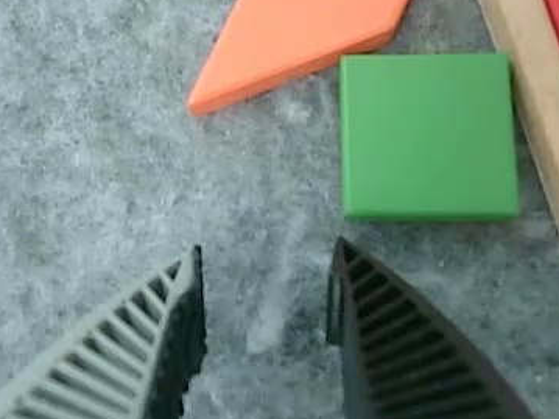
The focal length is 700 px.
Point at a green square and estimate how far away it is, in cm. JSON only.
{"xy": [425, 117], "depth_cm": 14.4}
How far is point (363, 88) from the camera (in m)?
0.146
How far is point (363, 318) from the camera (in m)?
0.110
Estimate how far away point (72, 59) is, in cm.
16.0
